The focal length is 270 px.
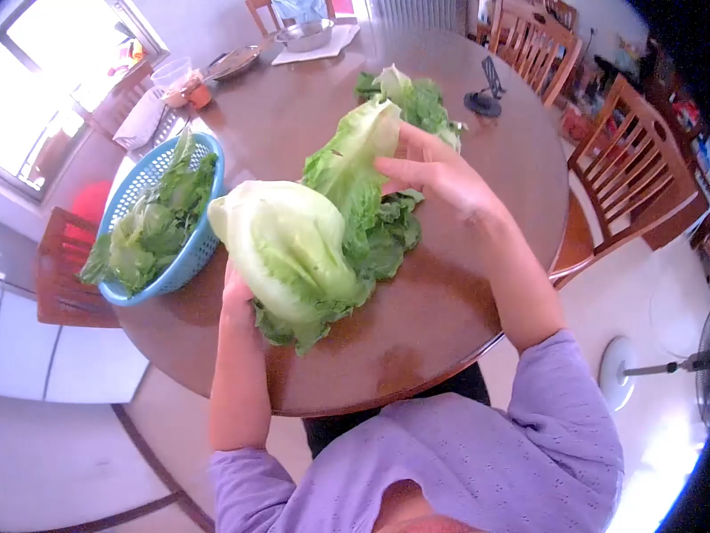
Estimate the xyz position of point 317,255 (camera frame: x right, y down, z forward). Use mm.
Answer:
(-23, -7, 168)

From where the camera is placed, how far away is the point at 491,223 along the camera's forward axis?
23.9 centimetres

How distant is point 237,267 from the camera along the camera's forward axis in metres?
0.152

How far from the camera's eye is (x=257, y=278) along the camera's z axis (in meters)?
0.160

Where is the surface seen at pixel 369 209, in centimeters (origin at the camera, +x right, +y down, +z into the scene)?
(1.5, -5.6, 26.6)

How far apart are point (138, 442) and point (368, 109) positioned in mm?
1833

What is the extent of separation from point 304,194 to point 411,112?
0.321 meters

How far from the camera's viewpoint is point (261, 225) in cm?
14.9

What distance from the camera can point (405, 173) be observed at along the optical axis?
23.1 cm

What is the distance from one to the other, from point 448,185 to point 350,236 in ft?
0.335

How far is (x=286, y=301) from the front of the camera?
0.598 ft

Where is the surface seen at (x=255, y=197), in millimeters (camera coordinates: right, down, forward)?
(-57, -41, 149)

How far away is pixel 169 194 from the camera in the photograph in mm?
336

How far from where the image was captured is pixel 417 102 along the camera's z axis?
387 mm

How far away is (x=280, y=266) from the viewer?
163mm
